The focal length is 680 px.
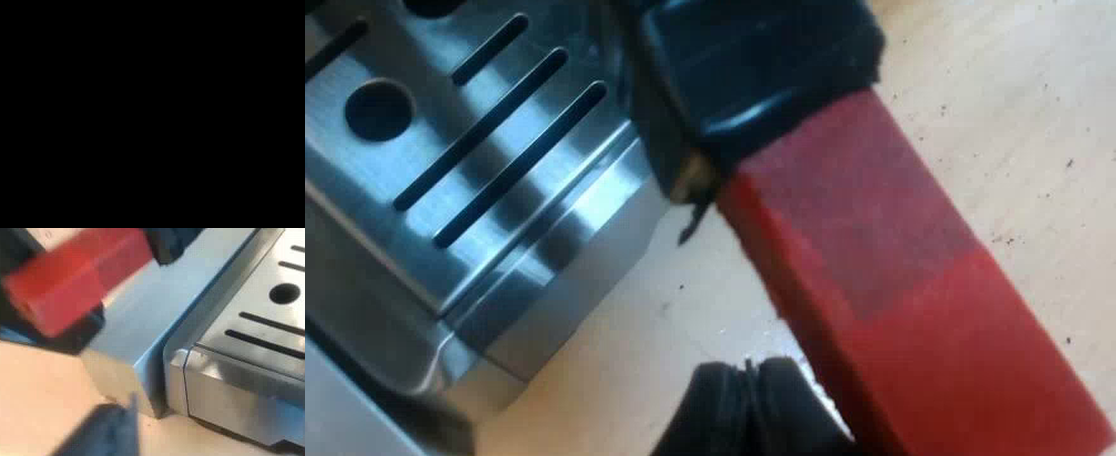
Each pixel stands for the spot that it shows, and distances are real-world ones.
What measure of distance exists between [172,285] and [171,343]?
0.182ft

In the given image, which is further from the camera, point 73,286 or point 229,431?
point 229,431

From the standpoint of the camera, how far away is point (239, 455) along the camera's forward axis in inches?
15.58

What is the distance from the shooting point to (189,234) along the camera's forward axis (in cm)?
24.9

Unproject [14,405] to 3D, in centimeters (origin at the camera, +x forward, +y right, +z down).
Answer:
(47.8, -9.2, 4.3)

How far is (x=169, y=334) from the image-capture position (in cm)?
40.9

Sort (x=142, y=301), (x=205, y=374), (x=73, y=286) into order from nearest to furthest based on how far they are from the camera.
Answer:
1. (x=73, y=286)
2. (x=205, y=374)
3. (x=142, y=301)

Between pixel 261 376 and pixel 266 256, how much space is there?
10.0 centimetres

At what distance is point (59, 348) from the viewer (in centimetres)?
26.3

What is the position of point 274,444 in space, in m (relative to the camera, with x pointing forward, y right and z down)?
(0.392, 0.071, 0.060)

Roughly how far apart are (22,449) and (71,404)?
0.041 meters

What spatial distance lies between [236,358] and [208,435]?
65 mm

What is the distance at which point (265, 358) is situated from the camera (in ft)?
1.192

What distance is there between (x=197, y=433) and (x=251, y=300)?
0.088 m

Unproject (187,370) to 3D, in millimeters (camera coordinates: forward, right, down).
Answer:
(380, 19, 16)

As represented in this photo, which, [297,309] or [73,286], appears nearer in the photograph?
[73,286]

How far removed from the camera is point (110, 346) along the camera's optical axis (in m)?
0.412

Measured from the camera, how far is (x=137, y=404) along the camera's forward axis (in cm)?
43.0

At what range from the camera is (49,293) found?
226 millimetres

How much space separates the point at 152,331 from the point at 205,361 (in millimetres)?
49

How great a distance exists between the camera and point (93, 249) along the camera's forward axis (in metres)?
0.233

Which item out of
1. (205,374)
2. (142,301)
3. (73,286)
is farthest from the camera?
(142,301)
